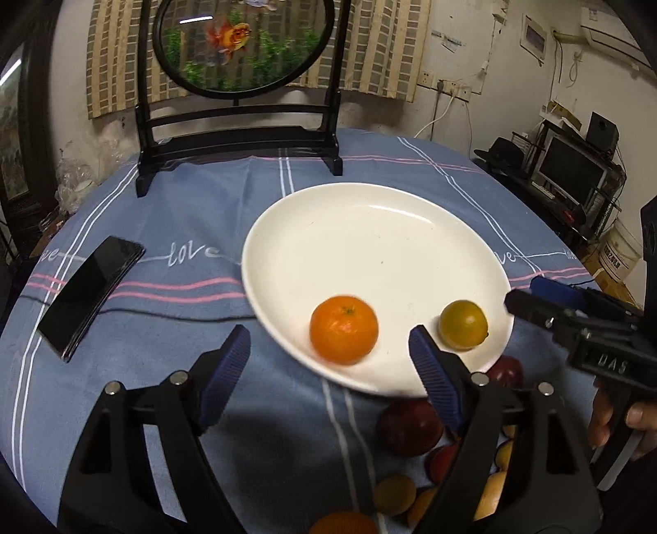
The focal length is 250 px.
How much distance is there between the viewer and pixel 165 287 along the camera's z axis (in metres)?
0.20

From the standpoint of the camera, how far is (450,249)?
269 millimetres

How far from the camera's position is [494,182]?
0.48 m

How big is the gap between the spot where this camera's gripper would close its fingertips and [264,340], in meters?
0.07

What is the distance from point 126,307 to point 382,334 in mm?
223

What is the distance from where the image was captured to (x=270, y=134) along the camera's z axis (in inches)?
15.67

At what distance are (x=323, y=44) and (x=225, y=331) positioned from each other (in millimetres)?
439

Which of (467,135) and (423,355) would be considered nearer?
(423,355)

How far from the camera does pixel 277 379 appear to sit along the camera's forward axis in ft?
0.50

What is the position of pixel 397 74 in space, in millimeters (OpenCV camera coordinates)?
(275, -744, 780)

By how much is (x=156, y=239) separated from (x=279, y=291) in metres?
0.17

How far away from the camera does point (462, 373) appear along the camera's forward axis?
0.07m

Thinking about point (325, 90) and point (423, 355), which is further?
point (325, 90)

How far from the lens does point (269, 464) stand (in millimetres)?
109

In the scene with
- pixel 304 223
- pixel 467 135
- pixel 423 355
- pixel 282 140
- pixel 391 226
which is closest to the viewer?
pixel 423 355

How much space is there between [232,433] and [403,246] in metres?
0.24

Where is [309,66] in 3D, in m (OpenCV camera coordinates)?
(-0.032, -0.324, 0.330)

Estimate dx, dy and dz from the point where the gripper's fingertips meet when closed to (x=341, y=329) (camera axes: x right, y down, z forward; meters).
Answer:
(0.008, 0.006, 0.015)

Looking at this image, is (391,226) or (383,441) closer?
(383,441)

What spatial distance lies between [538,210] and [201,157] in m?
1.23

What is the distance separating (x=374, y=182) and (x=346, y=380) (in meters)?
0.34

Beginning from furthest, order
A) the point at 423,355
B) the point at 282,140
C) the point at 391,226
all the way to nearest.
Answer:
the point at 282,140 > the point at 391,226 > the point at 423,355

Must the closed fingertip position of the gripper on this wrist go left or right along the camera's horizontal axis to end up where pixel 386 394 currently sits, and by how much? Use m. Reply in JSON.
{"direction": "right", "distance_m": 0.033}

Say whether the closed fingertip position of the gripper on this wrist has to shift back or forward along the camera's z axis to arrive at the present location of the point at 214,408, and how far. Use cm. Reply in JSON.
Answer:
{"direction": "back", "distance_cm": 6.2}

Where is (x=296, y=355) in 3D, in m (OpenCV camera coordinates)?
(-0.019, 0.055, 0.138)

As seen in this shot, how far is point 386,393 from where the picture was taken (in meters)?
0.12

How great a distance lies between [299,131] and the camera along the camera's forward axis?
411 millimetres
